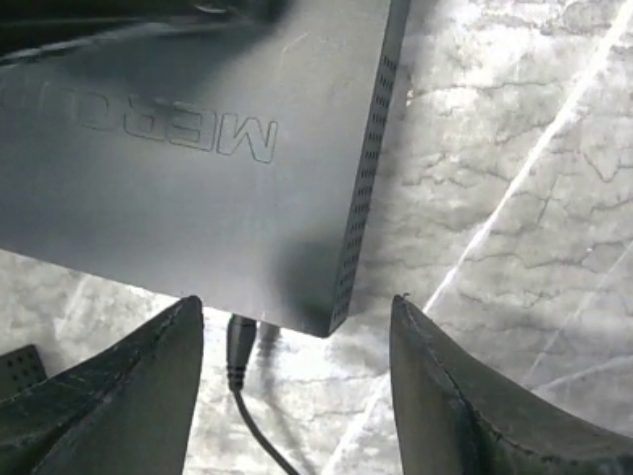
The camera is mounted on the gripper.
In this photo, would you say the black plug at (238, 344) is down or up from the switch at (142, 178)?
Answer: down
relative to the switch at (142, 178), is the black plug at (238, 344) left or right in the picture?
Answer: right
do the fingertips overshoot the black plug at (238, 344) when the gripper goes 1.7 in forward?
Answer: yes
